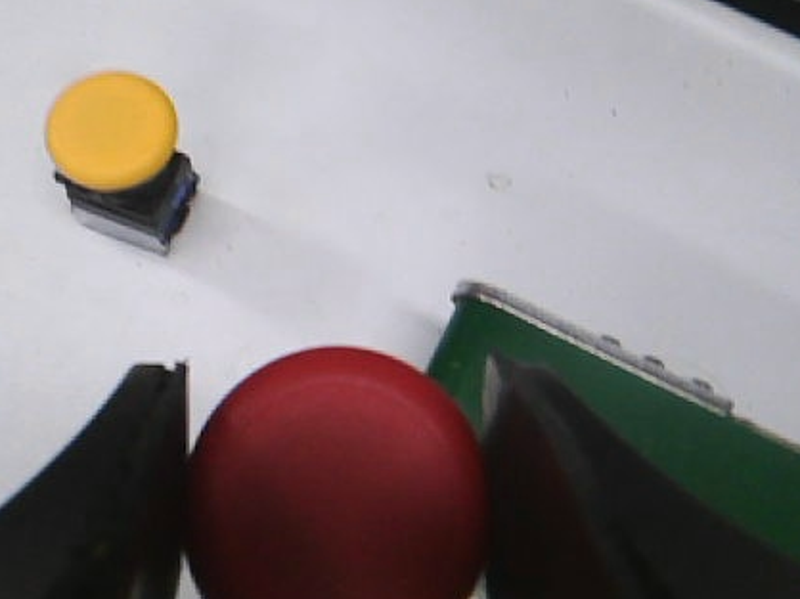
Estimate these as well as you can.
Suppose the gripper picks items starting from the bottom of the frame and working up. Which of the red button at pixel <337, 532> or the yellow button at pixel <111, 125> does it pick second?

The yellow button.

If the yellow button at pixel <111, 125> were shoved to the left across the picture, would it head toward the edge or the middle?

The edge.

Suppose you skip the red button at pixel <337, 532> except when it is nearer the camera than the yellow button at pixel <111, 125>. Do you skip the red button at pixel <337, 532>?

No.

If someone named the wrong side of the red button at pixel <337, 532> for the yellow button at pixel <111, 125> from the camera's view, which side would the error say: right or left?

Right.

